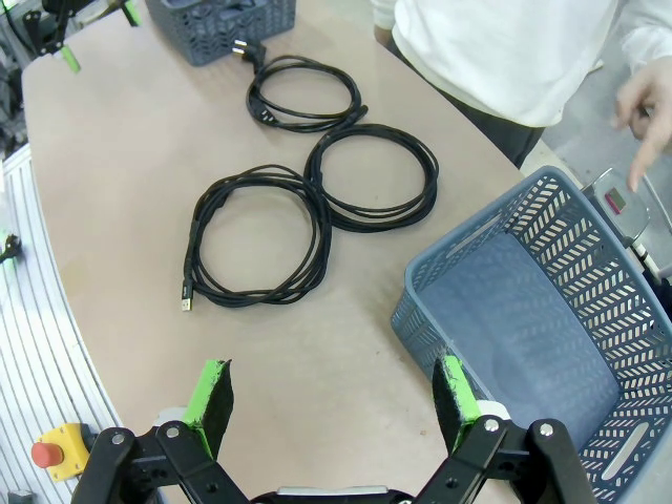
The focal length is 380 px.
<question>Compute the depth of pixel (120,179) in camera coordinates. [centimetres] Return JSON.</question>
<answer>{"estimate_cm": 45.2}</answer>
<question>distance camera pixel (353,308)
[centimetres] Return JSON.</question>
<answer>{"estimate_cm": 40.5}</answer>
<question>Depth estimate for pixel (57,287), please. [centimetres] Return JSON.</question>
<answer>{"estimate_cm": 53.2}</answer>
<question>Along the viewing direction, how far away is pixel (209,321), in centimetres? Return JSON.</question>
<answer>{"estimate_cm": 39.0}</answer>
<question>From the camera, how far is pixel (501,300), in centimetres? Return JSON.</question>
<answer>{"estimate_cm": 41.2}</answer>
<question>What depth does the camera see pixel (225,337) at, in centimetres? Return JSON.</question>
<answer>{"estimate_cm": 38.5}</answer>
